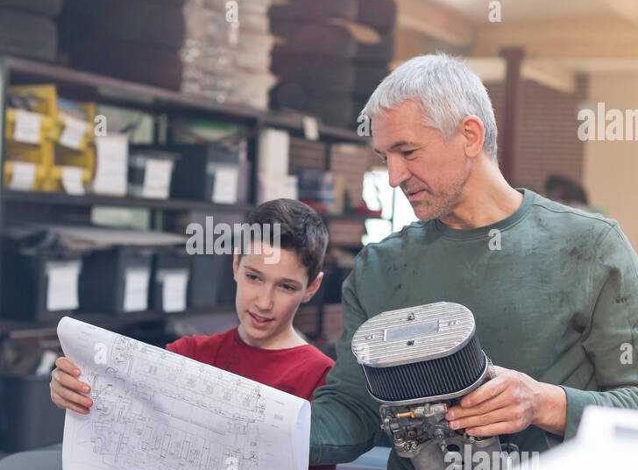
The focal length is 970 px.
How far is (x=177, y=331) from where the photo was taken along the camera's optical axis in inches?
195

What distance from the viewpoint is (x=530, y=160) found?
14.4 metres

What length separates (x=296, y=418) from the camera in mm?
1605

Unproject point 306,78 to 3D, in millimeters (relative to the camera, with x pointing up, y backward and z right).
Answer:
(975, -6160, -83)

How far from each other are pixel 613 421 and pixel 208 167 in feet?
14.3

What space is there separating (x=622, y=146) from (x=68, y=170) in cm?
1078

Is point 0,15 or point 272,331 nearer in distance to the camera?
point 272,331

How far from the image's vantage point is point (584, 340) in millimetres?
1764

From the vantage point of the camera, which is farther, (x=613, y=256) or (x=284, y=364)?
(x=284, y=364)

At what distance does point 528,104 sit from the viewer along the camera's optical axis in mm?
14520

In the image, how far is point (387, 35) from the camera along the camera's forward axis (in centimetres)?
653

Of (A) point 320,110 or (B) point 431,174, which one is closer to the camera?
(B) point 431,174

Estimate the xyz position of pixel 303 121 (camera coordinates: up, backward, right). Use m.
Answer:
(0.68, -5.87, -0.09)

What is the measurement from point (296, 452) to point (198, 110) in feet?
12.6

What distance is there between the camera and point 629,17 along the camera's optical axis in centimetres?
986

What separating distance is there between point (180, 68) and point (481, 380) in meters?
3.66

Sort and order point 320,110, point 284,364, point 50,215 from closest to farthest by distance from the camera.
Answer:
point 284,364
point 50,215
point 320,110

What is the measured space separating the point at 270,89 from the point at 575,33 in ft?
19.5

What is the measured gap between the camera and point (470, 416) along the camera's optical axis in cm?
148

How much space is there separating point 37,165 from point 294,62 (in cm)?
248

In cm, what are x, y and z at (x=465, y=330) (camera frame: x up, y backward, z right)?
(-14, -141, 21)

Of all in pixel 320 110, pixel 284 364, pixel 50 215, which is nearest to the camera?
pixel 284 364

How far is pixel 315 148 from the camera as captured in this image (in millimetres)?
7007
